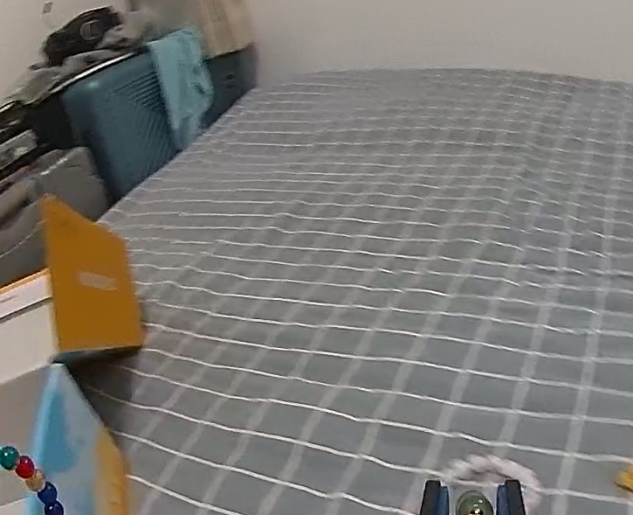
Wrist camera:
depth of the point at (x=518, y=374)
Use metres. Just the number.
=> 0.413
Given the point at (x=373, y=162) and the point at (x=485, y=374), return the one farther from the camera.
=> point at (x=373, y=162)
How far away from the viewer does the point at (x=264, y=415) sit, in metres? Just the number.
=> 0.436
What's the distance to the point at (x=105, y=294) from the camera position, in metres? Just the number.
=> 0.495
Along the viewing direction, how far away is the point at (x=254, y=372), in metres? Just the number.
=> 0.496
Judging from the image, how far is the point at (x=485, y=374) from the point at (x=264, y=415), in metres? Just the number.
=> 0.189
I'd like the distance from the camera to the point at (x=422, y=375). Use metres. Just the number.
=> 0.438
